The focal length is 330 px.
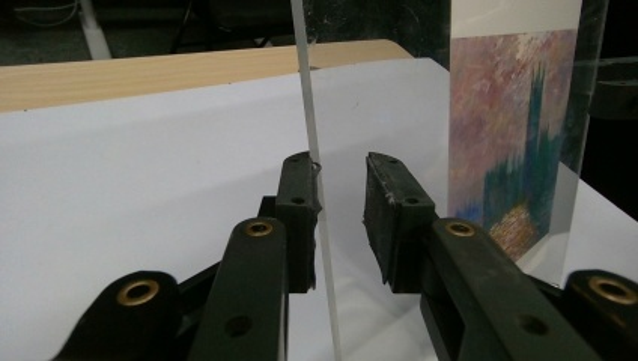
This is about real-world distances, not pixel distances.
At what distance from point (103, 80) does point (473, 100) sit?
39.4 cm

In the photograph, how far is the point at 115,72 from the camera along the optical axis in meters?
0.386

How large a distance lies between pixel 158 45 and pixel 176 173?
141.0cm

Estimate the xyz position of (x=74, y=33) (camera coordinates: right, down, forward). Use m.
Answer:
(-1.030, -0.619, 1.363)

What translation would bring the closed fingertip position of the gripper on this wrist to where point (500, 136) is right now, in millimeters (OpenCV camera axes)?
(83, -25, 55)

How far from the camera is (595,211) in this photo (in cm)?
43.9

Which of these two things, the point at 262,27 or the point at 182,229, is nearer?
the point at 182,229

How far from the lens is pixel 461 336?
6.7 cm

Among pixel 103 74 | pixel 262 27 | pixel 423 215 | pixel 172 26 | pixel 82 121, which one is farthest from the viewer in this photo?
pixel 172 26

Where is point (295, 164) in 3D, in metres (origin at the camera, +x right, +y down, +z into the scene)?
(-0.008, -0.005, 0.106)

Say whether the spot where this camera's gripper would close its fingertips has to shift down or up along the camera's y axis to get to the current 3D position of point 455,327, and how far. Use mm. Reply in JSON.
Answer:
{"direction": "down", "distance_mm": 29}

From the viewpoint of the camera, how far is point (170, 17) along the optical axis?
1.610m

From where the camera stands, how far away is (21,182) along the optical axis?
0.254 m

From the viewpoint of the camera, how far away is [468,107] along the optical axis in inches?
5.97

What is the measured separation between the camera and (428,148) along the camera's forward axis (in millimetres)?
140

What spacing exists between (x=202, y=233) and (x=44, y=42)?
5.050 ft

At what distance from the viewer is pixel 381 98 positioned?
12.3 cm

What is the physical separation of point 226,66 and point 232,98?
0.314 ft

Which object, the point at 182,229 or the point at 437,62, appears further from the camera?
the point at 182,229

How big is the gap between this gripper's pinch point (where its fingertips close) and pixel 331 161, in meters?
0.010

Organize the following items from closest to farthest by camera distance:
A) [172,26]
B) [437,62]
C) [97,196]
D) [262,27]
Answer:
[437,62], [97,196], [262,27], [172,26]

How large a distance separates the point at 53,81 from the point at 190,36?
1.009m

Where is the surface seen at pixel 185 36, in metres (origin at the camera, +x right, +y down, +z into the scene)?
(-0.506, -0.546, 1.231)

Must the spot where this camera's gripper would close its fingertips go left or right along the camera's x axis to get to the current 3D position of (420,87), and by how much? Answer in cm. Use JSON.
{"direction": "right", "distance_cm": 3.2}

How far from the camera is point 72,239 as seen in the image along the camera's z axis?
0.236 m

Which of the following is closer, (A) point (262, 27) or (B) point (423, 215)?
(B) point (423, 215)

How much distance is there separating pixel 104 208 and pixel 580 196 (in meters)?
0.569
